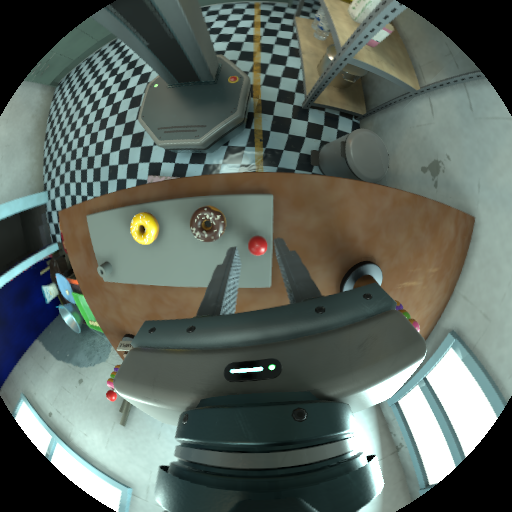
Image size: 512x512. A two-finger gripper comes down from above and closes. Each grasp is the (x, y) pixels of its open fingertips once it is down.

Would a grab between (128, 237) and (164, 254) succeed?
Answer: No

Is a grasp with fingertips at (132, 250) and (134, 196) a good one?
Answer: No

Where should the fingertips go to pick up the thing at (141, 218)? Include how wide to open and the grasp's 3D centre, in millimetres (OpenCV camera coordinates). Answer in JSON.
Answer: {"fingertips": [[139, 205], [156, 247]], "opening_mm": 68, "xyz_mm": [-159, -42, 222]}

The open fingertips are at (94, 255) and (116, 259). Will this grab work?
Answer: No

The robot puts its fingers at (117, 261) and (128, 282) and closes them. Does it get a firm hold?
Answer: No

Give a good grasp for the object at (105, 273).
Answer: [[101, 258], [113, 277]]

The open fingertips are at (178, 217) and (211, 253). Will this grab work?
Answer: No

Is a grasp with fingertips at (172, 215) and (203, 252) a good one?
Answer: No

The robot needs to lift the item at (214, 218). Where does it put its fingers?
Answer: [[192, 203], [226, 241]]

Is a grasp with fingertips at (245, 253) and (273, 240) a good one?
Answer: Yes

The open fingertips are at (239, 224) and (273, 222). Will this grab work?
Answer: No

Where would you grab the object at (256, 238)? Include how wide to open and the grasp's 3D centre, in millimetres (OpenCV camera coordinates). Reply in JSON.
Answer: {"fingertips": [[240, 243], [274, 241]], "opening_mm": 45, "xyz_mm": [2, -18, 234]}

